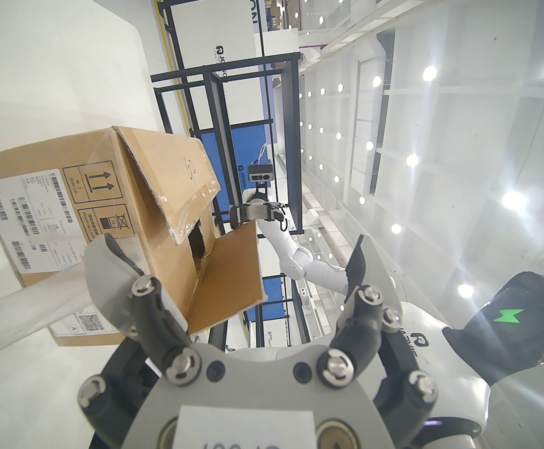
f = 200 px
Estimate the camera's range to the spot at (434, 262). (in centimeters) 416.8cm
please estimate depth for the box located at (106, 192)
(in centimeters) 17.6cm
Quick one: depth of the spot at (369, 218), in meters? 5.474m
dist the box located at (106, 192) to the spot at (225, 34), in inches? 122.3in
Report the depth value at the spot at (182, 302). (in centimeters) 26.9cm
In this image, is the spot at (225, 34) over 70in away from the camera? Yes
